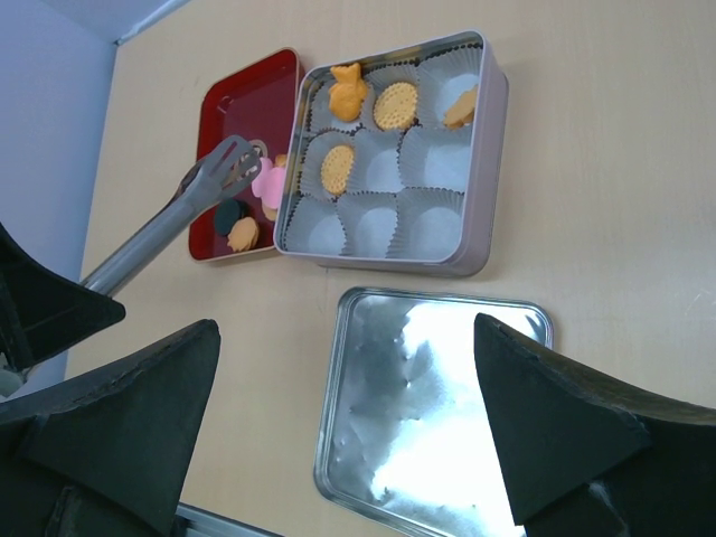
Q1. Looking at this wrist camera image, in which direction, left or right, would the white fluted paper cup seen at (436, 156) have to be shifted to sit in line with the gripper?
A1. Left.

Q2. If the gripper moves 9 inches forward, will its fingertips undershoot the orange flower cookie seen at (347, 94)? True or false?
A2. True.

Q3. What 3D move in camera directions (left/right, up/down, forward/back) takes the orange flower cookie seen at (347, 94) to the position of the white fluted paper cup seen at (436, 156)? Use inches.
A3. Right: 3.1 inches, down: 2.6 inches, back: 1.3 inches.

